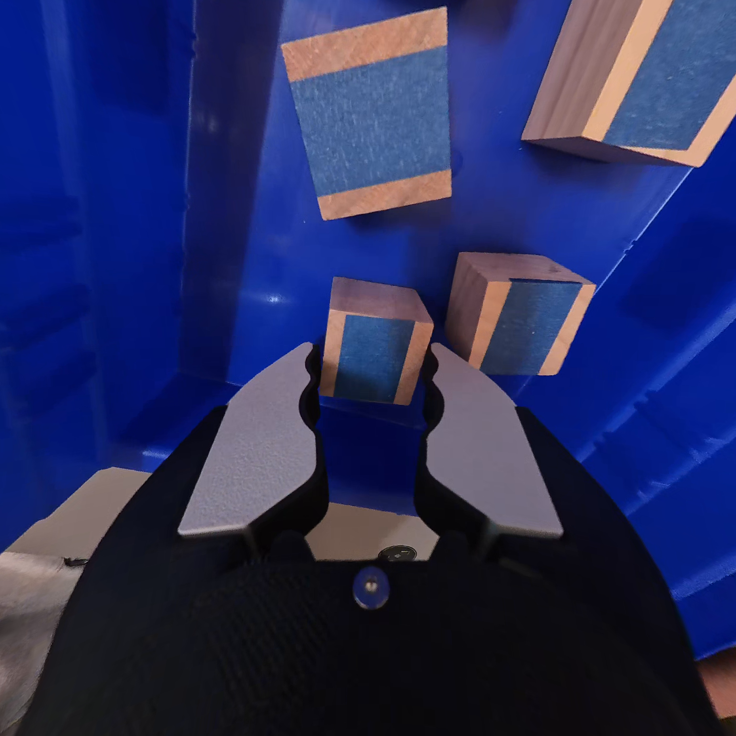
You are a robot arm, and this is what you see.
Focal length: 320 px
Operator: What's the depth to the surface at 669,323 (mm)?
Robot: It's roughly 120 mm from the lens.
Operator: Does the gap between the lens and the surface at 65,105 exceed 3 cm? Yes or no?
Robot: Yes.
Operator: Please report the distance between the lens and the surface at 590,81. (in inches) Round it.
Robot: Somewhere near 3 in.
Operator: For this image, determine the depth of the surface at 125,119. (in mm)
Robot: The camera is 85 mm from the surface at 125,119.
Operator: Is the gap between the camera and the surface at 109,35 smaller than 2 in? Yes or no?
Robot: No.
